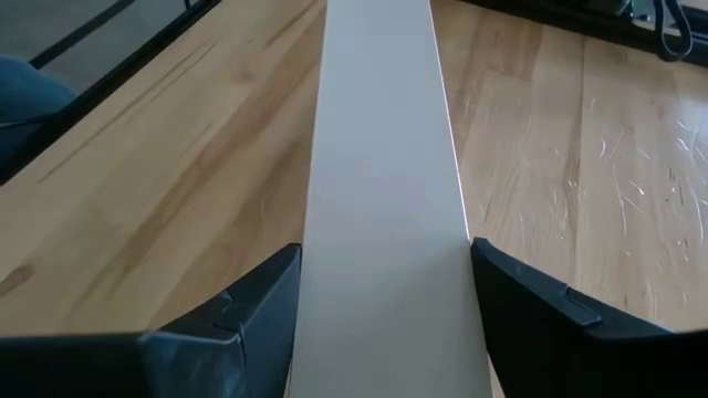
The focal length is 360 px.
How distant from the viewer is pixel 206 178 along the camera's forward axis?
0.243 m

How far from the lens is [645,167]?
10.93 inches

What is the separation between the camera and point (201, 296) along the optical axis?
20.0 cm

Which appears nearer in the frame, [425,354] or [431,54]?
[425,354]

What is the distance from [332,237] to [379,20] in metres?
0.096

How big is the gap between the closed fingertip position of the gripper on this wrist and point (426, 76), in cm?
6.8

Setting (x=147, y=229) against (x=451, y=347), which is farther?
(x=147, y=229)

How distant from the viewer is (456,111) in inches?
11.72

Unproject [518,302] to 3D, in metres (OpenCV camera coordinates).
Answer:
(0.035, 0.022, 0.076)

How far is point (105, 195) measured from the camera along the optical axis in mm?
230

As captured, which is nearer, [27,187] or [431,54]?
[431,54]

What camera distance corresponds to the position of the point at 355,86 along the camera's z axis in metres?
0.126

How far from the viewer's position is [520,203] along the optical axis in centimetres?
25.1

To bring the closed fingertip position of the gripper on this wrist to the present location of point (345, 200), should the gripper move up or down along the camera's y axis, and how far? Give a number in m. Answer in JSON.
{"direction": "up", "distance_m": 0.018}

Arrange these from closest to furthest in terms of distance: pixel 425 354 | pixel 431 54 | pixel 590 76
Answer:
pixel 425 354 → pixel 431 54 → pixel 590 76

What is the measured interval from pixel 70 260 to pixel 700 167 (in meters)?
0.451

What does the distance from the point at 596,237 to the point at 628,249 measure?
2.1 centimetres

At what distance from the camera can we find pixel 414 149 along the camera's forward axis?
113mm

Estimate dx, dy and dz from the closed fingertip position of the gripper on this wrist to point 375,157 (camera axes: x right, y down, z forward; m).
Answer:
(-0.004, -0.032, 0.002)

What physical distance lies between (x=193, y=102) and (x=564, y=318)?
29.0cm

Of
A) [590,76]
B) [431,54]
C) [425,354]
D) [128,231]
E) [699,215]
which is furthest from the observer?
[590,76]

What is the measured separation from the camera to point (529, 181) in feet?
0.860

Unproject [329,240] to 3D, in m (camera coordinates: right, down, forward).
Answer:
(-0.007, 0.011, 0.098)

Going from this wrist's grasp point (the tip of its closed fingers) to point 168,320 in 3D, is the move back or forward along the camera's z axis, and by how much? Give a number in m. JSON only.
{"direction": "forward", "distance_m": 0.083}

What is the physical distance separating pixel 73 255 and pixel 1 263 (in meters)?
0.037

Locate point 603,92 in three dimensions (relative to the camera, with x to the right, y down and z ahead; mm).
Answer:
(228, -99, 324)

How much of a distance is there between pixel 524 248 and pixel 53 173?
31.6cm
